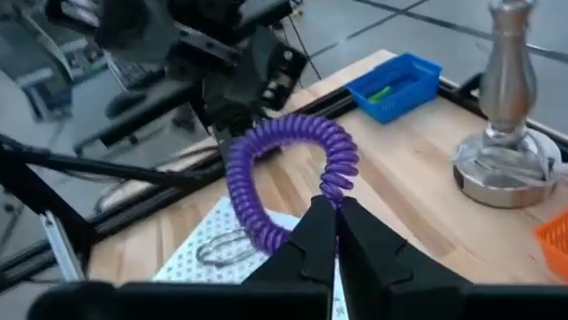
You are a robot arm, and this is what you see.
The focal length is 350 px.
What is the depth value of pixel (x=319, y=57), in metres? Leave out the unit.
3.041
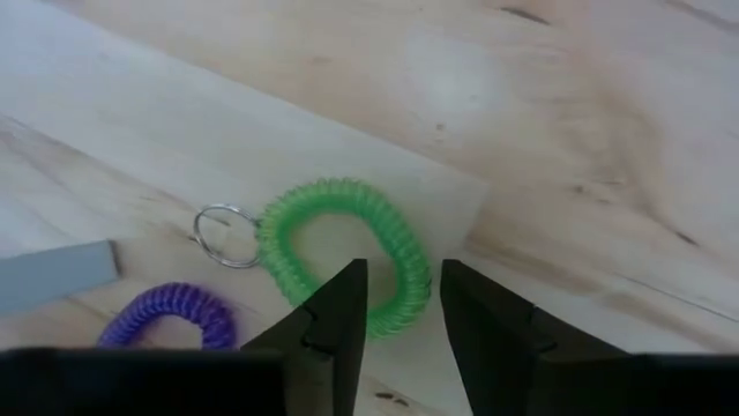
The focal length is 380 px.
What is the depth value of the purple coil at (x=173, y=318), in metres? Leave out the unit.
0.121
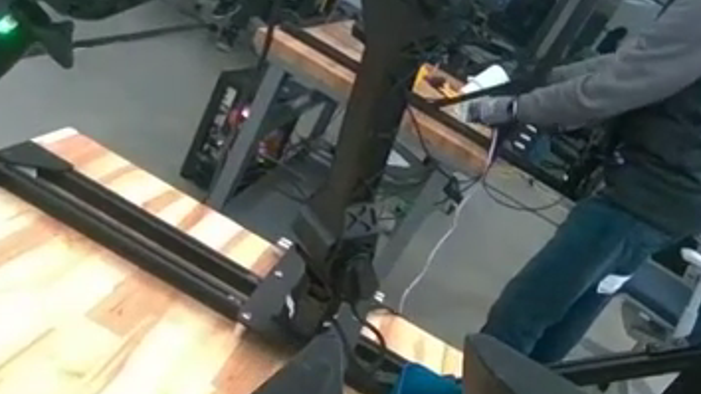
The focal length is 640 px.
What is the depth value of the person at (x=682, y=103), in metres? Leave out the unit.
1.371
